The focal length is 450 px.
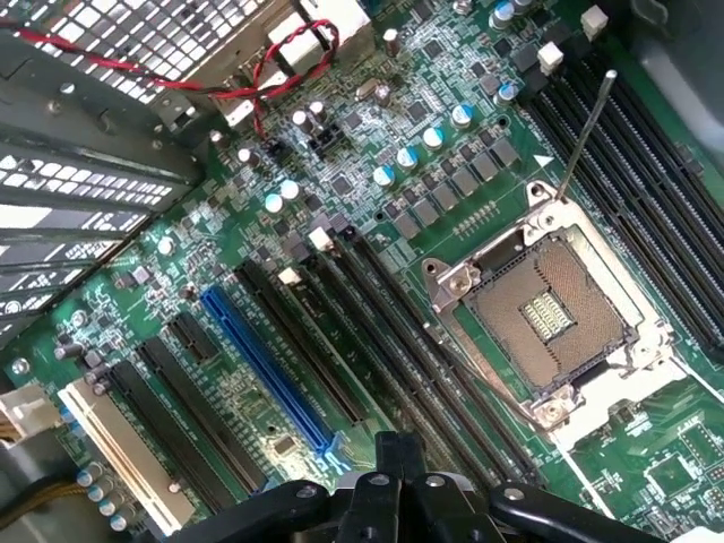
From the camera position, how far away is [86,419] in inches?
8.15

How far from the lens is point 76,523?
214 millimetres

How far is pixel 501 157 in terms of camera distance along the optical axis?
0.187 m

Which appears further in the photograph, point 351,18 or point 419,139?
point 419,139

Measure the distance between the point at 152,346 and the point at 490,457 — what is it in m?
0.165

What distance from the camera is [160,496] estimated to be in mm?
209

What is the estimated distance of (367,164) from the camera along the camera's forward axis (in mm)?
200

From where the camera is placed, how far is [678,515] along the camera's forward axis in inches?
7.87

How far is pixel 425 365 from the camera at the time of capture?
20.0 centimetres

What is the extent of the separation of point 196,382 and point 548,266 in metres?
0.174

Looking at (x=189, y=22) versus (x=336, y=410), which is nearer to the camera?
(x=189, y=22)

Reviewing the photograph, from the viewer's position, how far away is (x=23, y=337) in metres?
0.223

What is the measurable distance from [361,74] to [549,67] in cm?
7.8

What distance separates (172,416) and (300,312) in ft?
0.277

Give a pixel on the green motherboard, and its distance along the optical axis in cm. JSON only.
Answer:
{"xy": [375, 216], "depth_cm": 20.1}

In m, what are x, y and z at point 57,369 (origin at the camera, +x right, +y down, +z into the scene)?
(-0.154, 0.047, 0.223)

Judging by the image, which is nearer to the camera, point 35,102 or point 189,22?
point 35,102

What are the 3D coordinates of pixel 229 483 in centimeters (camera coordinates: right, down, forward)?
(-6.5, 10.2, 21.9)
